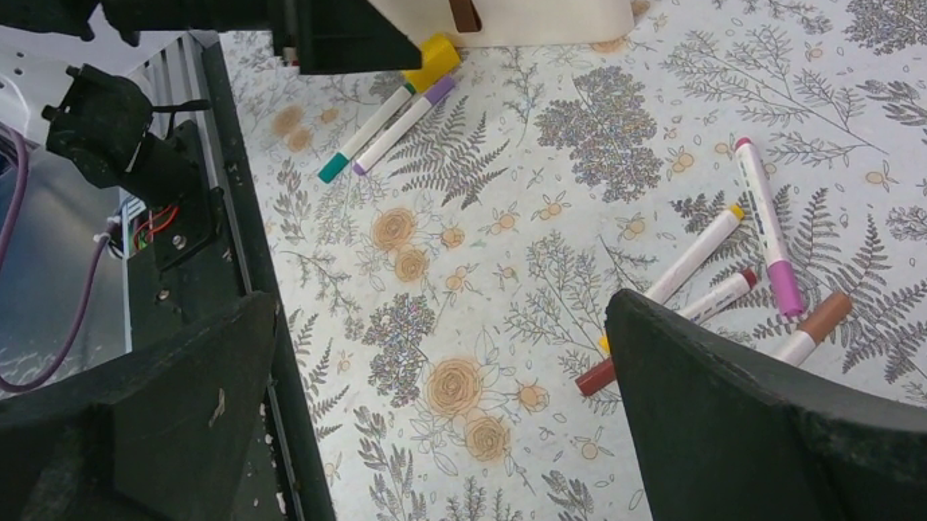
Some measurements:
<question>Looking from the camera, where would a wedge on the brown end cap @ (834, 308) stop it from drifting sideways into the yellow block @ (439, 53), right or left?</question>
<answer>Left</answer>
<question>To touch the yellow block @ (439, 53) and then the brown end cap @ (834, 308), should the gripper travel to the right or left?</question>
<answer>Right</answer>
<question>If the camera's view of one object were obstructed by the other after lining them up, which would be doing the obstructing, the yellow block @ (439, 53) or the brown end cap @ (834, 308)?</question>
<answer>The brown end cap</answer>
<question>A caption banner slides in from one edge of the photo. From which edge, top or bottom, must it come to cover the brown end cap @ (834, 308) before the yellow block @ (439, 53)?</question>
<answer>Bottom</answer>
